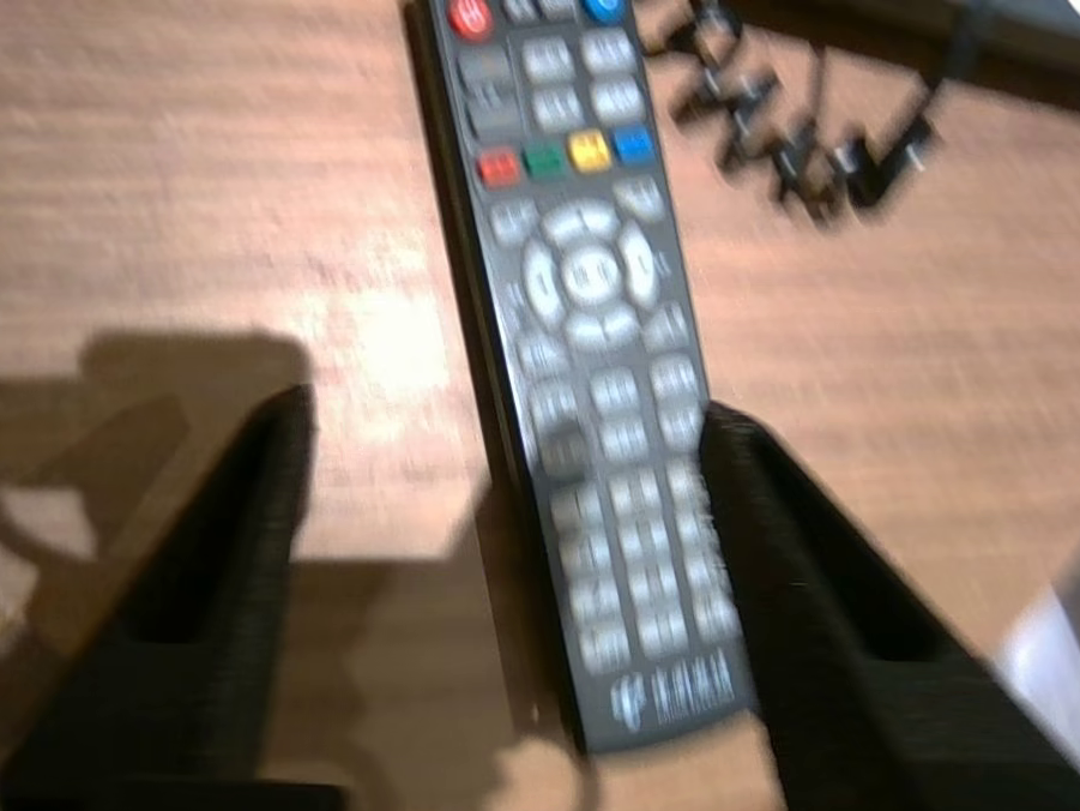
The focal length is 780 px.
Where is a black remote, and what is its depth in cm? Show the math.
Pixel: (599, 349)
Edge pixels: (489, 382), (697, 340)
Apparent span = sqrt((697 - 489)^2 + (382 - 340)^2) = 212 px
True span: about 5.0 cm
Depth = focal length * true span / apparent span = 780 * 5.0 / 212 = 18.4 cm
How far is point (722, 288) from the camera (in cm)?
20.6
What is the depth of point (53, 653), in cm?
17.6
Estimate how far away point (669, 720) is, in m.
0.185
